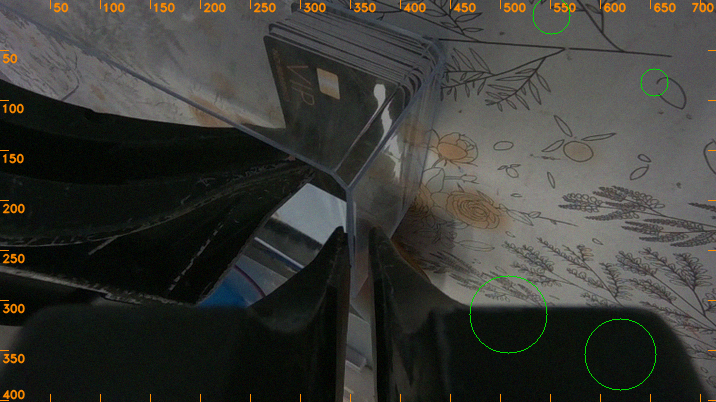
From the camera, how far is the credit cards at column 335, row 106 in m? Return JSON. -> {"estimate_m": 0.145}
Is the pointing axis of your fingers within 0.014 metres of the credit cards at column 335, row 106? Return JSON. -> {"estimate": false}
